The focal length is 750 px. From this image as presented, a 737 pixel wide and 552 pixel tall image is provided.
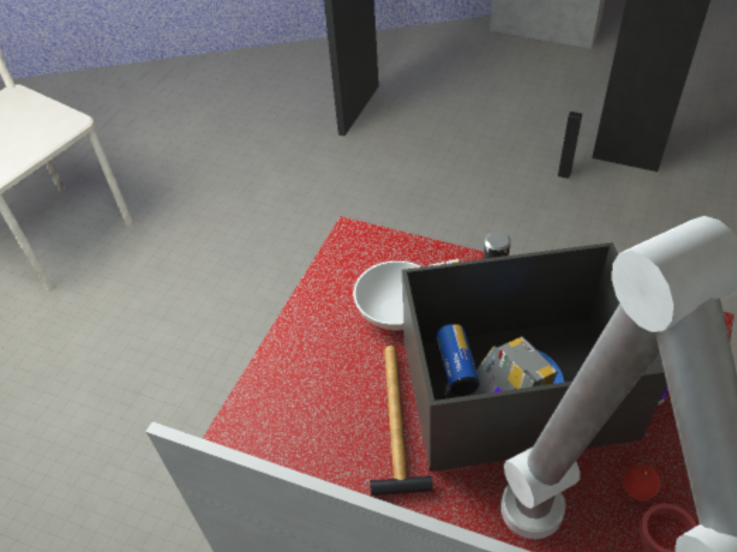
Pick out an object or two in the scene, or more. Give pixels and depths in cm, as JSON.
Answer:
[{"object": "hammer", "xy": [397, 439], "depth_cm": 135.7}, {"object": "box", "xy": [521, 367], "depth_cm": 125.3}, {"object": "can", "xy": [458, 360], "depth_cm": 131.6}]

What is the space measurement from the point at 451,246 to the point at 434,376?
367 millimetres

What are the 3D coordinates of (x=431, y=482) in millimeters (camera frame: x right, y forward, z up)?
(111, 1294, -362)

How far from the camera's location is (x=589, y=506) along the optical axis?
1.271 meters

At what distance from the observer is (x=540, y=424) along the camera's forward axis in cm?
126.2

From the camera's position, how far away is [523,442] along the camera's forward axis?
1.302 meters

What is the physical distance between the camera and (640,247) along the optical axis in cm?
67.6

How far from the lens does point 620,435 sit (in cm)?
132.9

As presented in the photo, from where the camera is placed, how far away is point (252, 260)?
2724mm

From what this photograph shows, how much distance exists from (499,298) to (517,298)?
1.51 inches

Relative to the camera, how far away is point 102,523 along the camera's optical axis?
206.6 cm

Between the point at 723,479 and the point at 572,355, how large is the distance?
822mm

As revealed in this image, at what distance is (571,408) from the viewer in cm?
92.7

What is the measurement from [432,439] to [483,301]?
33.0cm

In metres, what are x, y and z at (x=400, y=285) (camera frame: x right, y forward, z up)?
(0.070, 1.629, -0.022)
